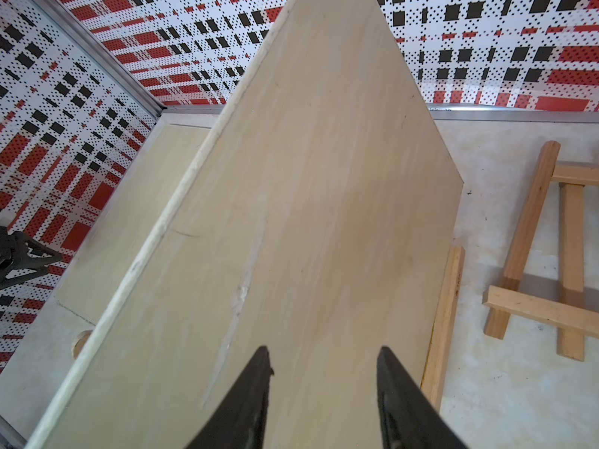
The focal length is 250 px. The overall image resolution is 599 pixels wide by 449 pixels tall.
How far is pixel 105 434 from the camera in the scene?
0.332 ft

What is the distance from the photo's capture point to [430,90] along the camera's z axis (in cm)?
48.4

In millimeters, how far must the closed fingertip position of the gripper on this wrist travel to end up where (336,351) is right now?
98

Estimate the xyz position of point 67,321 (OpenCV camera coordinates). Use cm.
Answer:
(-48.1, 18.8, 56.8)

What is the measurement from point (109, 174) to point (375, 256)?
32.54 inches

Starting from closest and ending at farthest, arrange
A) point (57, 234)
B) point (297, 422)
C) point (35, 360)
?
point (297, 422) → point (35, 360) → point (57, 234)

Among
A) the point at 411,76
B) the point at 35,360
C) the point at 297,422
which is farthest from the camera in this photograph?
the point at 35,360

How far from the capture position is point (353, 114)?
0.596 feet

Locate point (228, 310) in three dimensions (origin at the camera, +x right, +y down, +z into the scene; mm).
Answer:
(-35, 40, 129)

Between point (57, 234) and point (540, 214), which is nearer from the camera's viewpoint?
point (540, 214)

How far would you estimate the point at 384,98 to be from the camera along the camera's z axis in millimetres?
207

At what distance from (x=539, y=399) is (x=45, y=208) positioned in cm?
98.2

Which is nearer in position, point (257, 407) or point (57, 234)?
point (257, 407)

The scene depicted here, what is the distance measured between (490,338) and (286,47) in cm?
37.5

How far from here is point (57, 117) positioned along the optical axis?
64.1cm

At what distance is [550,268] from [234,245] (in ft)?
1.333

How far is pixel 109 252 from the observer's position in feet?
1.988

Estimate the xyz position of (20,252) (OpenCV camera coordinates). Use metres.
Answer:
(-0.480, 0.045, 0.477)

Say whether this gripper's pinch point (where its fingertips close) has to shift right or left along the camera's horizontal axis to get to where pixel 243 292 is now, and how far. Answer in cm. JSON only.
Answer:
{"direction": "left", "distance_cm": 3.7}

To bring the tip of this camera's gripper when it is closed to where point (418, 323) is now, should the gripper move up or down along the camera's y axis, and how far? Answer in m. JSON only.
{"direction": "down", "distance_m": 0.052}

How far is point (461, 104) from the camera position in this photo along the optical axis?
46.6 centimetres

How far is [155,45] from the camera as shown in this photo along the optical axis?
2.025ft

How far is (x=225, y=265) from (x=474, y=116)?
1.698 ft

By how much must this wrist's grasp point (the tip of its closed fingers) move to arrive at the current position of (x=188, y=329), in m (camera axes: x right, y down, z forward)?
(-0.058, -0.005, 0.023)

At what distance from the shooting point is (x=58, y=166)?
0.661 meters

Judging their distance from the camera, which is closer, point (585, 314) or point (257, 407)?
point (257, 407)

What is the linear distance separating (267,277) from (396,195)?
14.7 cm
